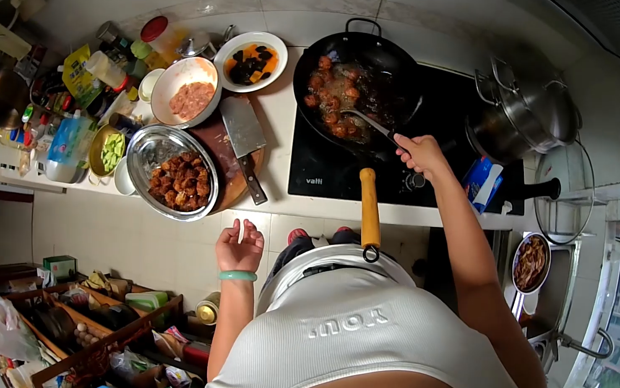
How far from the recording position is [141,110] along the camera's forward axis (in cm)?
72.0

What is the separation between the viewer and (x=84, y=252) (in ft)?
4.937

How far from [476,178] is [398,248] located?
0.946 m

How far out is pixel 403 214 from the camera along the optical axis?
24.86 inches

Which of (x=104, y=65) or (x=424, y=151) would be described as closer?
(x=424, y=151)

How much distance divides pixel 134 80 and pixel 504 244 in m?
1.389

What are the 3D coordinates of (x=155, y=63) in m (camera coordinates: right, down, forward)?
(-0.519, -0.445, 0.679)

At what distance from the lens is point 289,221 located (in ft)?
4.817

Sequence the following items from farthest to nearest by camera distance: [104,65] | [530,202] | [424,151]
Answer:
[530,202]
[104,65]
[424,151]

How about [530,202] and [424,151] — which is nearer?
[424,151]

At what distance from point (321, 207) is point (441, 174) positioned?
1.191 ft

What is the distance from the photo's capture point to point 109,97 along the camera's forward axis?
0.670m

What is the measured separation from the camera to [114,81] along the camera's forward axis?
1.972ft

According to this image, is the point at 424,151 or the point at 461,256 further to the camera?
the point at 424,151

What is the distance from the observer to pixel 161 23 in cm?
49.6

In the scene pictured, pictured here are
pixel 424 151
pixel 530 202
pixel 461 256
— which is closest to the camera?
pixel 461 256

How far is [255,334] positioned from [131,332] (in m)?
1.073

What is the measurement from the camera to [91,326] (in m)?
0.752

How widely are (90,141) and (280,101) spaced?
701mm

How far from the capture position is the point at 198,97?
616 millimetres

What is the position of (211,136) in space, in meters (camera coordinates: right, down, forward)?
(-0.265, -0.155, 0.649)

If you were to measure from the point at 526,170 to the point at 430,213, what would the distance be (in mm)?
473

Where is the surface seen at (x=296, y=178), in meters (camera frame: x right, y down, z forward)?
(-0.034, -0.039, 0.662)
